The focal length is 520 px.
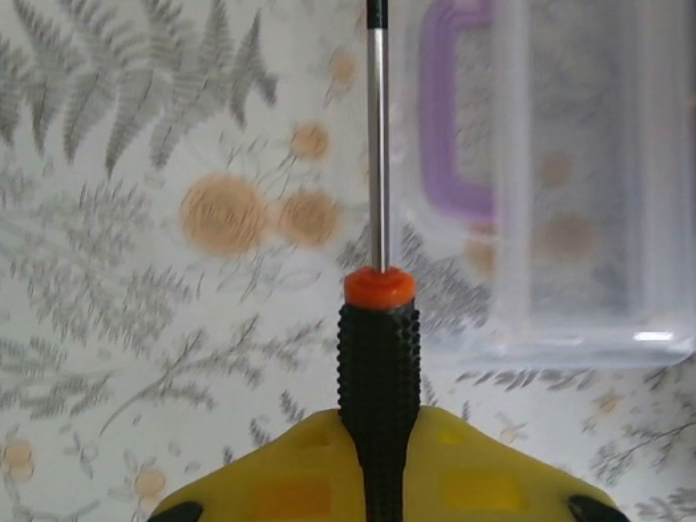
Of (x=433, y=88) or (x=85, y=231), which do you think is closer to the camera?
(x=85, y=231)

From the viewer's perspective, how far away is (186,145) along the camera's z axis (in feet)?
0.838

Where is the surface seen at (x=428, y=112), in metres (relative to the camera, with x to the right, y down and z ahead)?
(0.044, -0.081, 0.277)

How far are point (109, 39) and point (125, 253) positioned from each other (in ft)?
0.340

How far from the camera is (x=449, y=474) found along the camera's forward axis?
0.070 meters

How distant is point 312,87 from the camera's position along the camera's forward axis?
0.267 meters

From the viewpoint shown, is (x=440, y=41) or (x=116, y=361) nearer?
(x=116, y=361)

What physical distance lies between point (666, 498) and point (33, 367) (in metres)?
0.341

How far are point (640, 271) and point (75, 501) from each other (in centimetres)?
31.7

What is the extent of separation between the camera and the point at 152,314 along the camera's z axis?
0.817 ft

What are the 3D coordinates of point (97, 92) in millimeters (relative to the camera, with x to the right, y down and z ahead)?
(-119, -80, 250)

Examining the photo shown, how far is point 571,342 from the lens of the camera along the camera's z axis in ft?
0.935

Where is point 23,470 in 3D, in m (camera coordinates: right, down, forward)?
(-0.144, 0.093, 0.237)

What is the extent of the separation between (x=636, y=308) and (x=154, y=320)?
0.866 feet

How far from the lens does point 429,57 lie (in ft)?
0.915

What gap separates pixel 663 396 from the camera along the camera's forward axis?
293 millimetres

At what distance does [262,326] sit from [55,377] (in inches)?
3.72

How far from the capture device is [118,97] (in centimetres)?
25.1

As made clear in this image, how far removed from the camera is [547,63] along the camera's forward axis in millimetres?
291

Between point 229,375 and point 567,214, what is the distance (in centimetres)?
20.3

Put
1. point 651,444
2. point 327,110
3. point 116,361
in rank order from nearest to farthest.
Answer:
point 116,361 → point 327,110 → point 651,444

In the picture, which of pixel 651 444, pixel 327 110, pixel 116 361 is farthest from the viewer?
pixel 651 444

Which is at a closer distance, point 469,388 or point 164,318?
point 164,318
